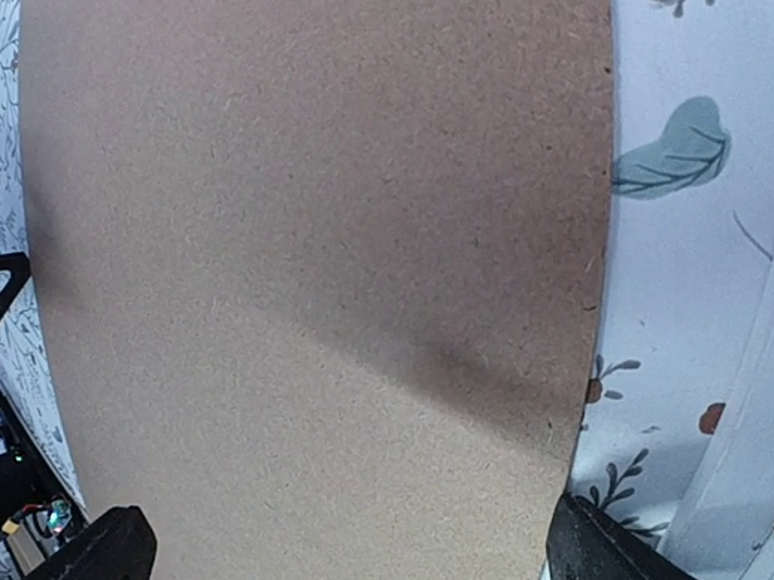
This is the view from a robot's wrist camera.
Input: Is the pointing axis of your fingers within 3 centimetres of the brown board at (318, 154)?
Output: No.
Input: Given the gripper's current pointing direction, how far ahead of the fingertips is the brown board at (318, 154)? Round it.
Output: Around 6 centimetres.
